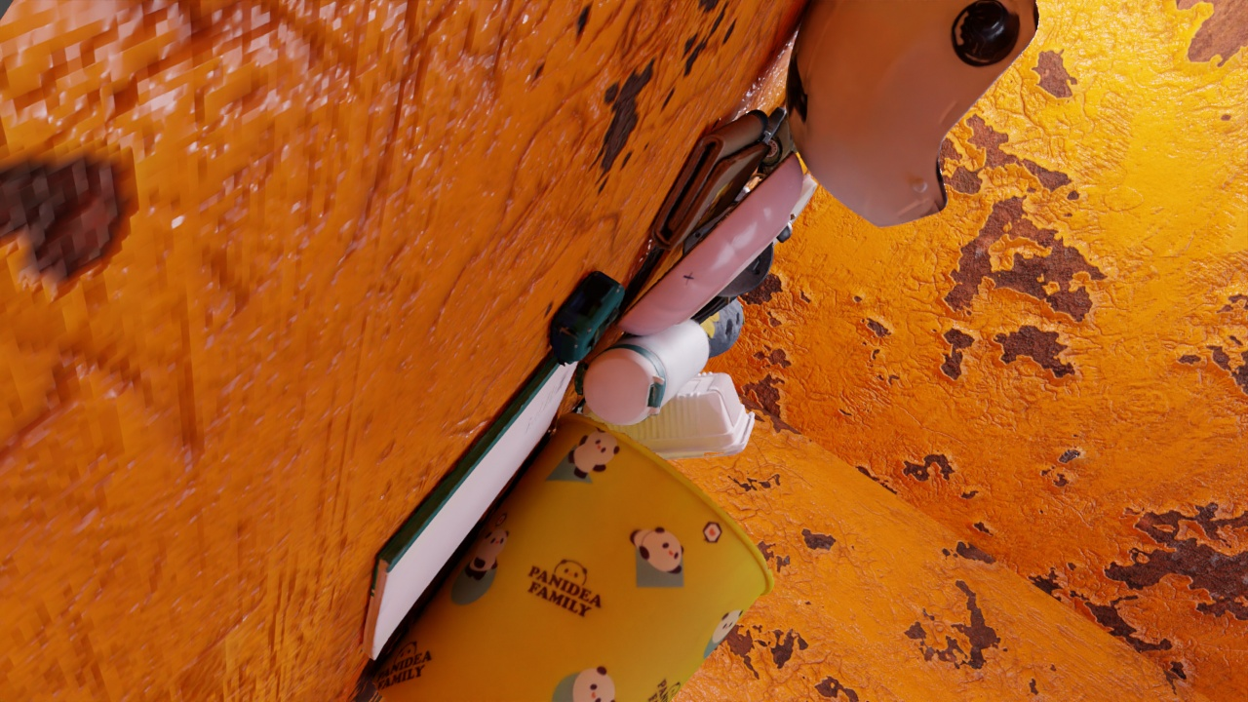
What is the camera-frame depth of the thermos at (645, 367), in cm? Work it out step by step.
Opposite edges: (588, 409), (706, 332)
Physical size parallel to the image plane ~ 12.1 cm
Size in the image = sqrt((706 - 588)**2 + (409 - 332)**2) = 141 px
Focal length ~ 890 px
Distance = focal length * physical size / size in the image = 890 * 12.1 / 141 = 76.4 cm
